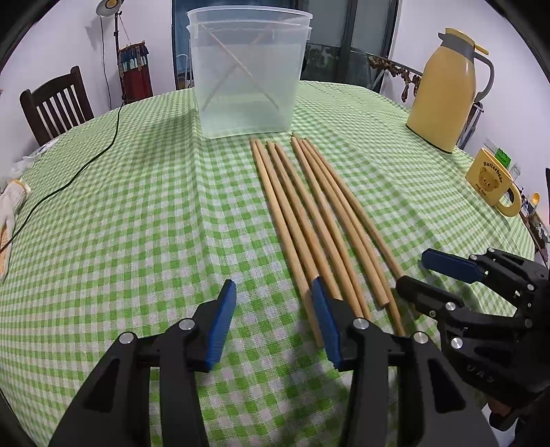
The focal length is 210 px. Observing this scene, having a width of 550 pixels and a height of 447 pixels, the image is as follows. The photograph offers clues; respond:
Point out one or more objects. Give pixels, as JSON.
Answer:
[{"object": "dark chair", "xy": [55, 103]}, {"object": "clear plastic container", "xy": [248, 89]}, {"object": "yellow bear mug", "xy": [490, 182]}, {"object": "black cable", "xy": [69, 182]}, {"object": "yellow jug", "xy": [443, 93]}]

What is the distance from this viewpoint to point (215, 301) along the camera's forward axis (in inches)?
3.75

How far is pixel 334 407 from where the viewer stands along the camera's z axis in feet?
0.279

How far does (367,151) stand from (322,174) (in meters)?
0.116

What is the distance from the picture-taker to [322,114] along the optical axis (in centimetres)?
34.3

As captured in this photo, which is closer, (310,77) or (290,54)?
(290,54)

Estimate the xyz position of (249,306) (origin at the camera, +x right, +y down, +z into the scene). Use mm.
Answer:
(-14, 46, 124)

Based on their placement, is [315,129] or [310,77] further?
[310,77]

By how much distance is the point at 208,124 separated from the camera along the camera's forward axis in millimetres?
240

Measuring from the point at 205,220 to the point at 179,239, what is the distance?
0.085 feet

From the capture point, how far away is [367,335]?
0.069 meters

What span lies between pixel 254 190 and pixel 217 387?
6.31 inches

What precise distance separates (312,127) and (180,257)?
10.48 inches

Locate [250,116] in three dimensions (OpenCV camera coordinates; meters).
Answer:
(-0.029, -0.151, 0.246)

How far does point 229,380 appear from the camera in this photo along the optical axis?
3.71 inches

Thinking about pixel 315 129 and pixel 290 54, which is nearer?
pixel 290 54

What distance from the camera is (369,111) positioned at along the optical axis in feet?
1.335

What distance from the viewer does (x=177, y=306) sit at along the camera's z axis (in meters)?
0.119
